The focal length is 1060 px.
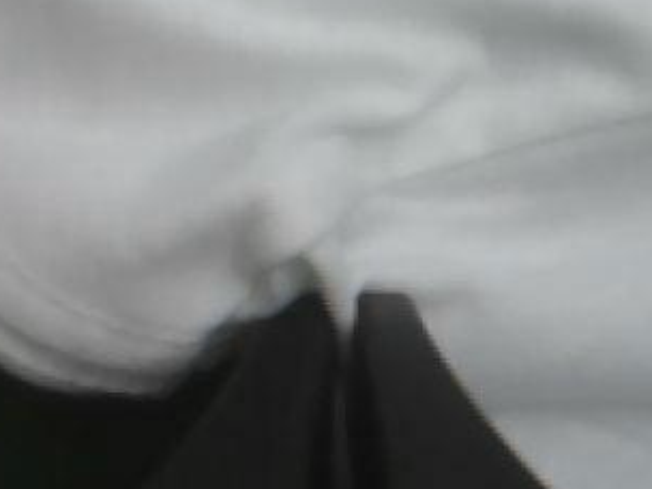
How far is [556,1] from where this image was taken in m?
0.125

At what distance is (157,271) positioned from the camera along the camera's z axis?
0.388 feet

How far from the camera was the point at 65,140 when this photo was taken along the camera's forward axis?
118 millimetres

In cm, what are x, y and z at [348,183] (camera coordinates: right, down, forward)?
(0.3, -0.7, 12.3)

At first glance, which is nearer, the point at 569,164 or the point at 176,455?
the point at 176,455

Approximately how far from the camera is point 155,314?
4.69 inches

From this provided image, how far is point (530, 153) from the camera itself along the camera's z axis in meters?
0.128

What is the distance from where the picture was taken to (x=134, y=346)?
0.389ft

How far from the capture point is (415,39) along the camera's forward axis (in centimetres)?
12.4

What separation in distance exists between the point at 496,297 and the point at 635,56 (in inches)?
1.34

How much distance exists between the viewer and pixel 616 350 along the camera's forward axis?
0.130 m

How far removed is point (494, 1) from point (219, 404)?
5.9 cm

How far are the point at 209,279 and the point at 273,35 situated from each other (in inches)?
1.13

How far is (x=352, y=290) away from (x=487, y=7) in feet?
0.122

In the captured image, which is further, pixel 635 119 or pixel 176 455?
pixel 635 119

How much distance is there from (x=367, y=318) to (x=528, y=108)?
0.119 ft

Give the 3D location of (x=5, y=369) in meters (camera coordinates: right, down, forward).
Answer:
(-0.034, 0.013, 0.117)

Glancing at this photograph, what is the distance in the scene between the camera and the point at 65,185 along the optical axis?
11.6 cm

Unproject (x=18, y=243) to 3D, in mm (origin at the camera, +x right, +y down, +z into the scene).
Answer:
(-33, 0, 116)
